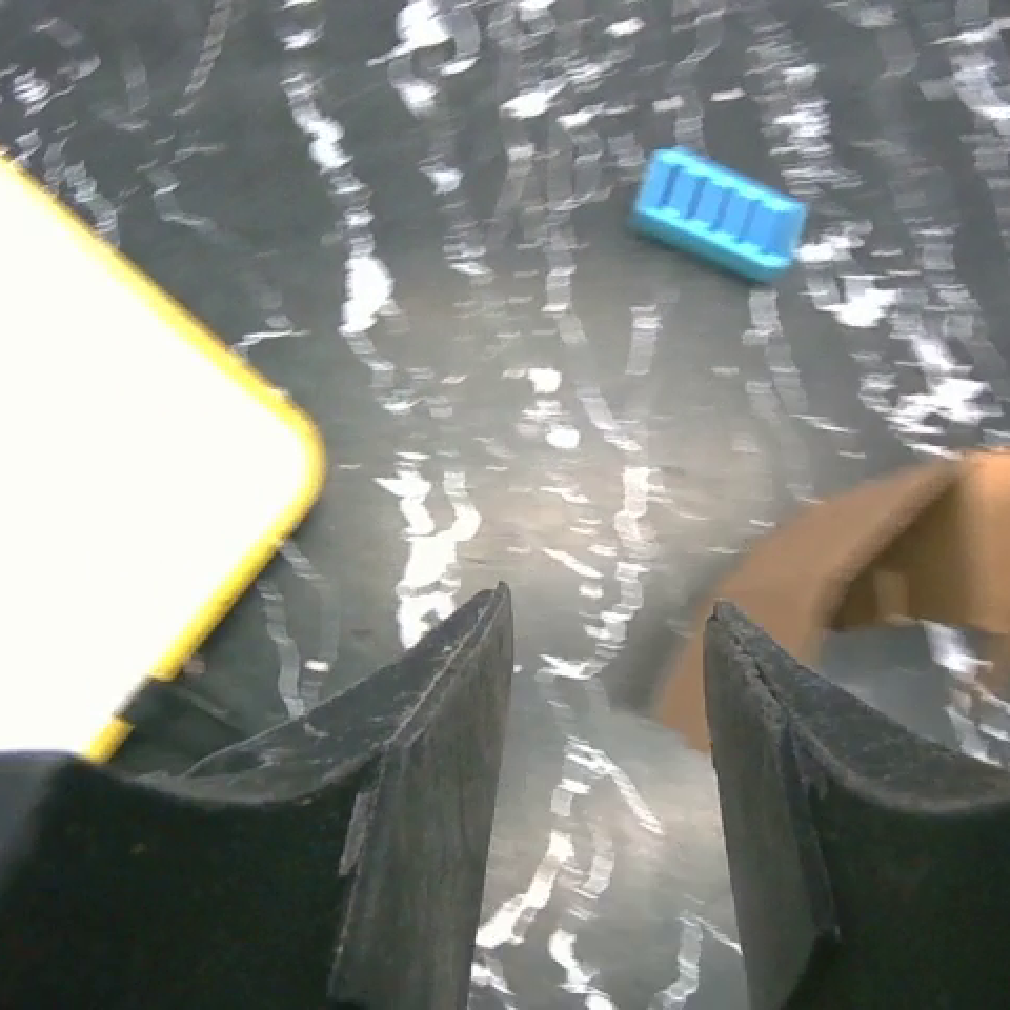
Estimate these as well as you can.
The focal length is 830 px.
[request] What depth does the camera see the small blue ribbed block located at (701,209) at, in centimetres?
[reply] Roughly 30.9 cm
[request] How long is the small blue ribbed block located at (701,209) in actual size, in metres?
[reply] Roughly 0.064 m
